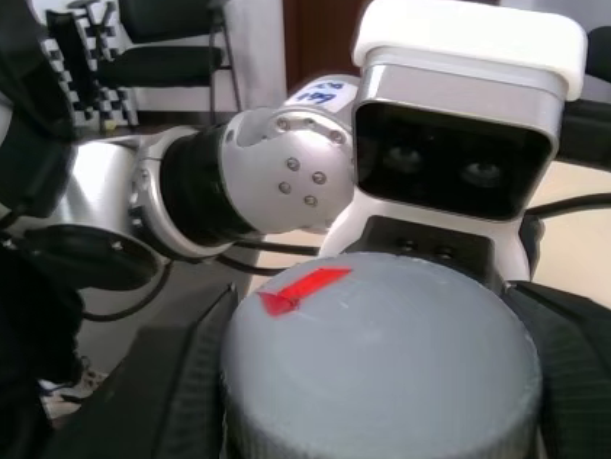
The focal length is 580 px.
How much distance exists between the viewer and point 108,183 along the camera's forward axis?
0.914 ft

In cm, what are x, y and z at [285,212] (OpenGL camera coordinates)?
(-0.9, 0.8, -26.2)

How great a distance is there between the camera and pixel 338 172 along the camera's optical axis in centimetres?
24.3

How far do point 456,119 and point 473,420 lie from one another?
0.224ft

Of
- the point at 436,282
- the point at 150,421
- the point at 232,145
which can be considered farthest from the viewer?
the point at 232,145

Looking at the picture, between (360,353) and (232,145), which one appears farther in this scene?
(232,145)

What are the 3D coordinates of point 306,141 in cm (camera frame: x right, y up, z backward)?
(0.1, 3.7, -24.3)

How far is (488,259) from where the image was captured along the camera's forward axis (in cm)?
14.5

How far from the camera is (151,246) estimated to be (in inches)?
11.34

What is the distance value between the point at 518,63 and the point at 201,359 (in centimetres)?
9.1

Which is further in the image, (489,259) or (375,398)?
(489,259)

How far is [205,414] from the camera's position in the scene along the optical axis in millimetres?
73

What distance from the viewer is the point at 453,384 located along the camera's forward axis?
0.248 feet

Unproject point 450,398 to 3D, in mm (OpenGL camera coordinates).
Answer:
(19, -22, -74)

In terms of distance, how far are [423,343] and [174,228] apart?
0.698ft

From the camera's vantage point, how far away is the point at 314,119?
0.794 ft

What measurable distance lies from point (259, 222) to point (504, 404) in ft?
0.669

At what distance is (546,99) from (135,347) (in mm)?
94

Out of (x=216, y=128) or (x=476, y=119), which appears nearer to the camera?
(x=476, y=119)

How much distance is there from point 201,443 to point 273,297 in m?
0.028

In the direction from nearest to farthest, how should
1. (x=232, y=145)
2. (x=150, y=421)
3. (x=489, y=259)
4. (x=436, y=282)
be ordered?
(x=150, y=421)
(x=436, y=282)
(x=489, y=259)
(x=232, y=145)

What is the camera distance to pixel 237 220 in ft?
0.891

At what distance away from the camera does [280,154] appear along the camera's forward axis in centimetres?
24.8
